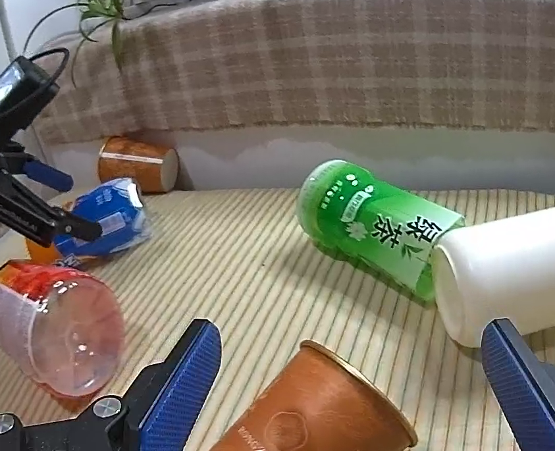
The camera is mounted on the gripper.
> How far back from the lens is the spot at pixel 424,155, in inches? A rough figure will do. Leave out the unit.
14
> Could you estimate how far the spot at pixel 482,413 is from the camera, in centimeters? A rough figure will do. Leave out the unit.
18
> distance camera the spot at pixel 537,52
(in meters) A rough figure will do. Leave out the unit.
0.26
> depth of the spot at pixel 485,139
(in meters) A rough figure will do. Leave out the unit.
0.33
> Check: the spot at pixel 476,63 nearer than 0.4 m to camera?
Yes
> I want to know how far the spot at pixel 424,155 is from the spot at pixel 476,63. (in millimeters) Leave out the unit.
103
